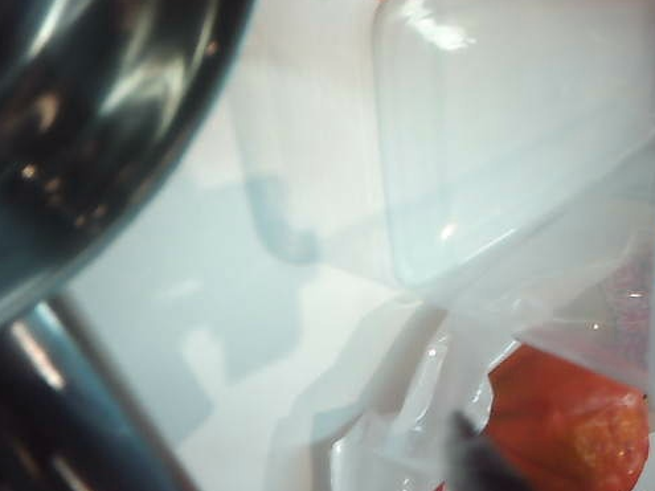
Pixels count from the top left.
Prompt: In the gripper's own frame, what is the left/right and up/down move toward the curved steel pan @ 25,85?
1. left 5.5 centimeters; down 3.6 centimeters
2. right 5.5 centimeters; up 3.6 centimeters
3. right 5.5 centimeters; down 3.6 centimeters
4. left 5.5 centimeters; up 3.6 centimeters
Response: 4. left 5.5 centimeters; up 3.6 centimeters

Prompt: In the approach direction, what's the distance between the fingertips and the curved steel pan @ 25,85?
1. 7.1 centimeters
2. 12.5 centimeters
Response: 1. 7.1 centimeters

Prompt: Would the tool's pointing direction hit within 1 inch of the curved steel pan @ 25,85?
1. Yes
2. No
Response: 2. No

